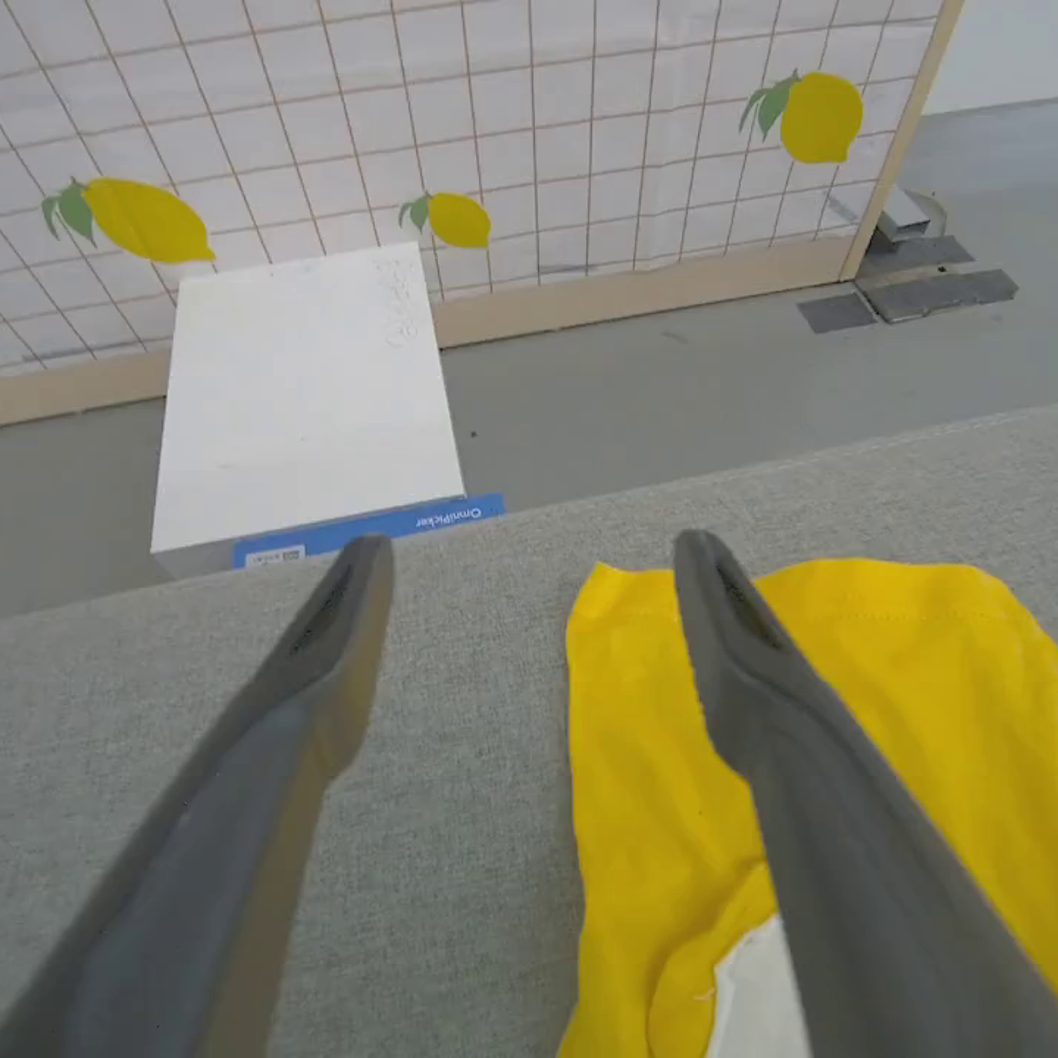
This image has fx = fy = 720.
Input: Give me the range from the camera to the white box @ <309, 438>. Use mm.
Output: 549 millimeters.
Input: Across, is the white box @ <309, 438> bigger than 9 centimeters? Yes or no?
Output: Yes.
